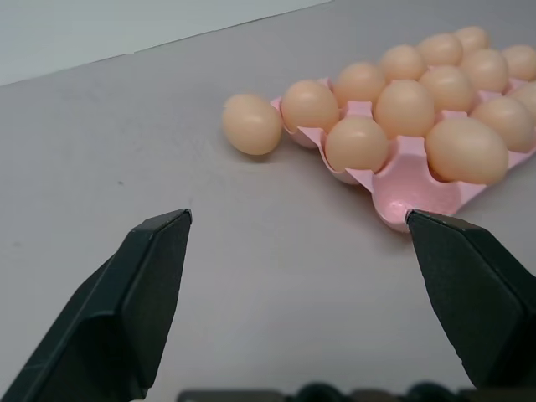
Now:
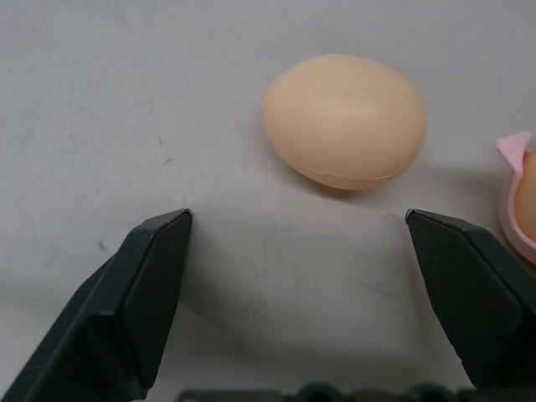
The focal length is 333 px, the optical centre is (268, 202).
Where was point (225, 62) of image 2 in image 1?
[152, 101]
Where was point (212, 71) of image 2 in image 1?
[146, 106]
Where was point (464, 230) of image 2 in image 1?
on the gripper
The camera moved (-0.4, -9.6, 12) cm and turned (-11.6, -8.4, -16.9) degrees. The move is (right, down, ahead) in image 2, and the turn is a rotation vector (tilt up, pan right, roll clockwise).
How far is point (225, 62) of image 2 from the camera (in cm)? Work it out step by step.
Same point in image 1: (152, 101)
Lens distortion: small
Corrected for the turn = (152, 101) rotated by (11.6, 8.4, 16.9) degrees = (242, 2)
Parallax in y = 2 − 62 = -60 px
Pixels from centre = 2 − 202 = -200 px
Depth = (focal length × move down − pixels from centre × move ahead) / parallax = (333 × (-9.6) − (-200) × 12) / (-60) = (-3196.8 − (-2400)) / (-60) = -796.8 / (-60) = 13.3 cm
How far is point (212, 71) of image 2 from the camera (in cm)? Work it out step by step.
Same point in image 1: (146, 106)
Lens distortion: small
Corrected for the turn = (146, 106) rotated by (11.6, 8.4, 16.9) degrees = (234, 6)
Parallax in y = 6 − 71 = -65 px
Pixels from centre = 6 − 202 = -196 px
Depth = (focal length × move down − pixels from centre × move ahead) / parallax = (333 × (-9.6) − (-196) × 12) / (-65) = (-3196.8 − (-2352)) / (-65) = -844.8 / (-65) = 13.0 cm
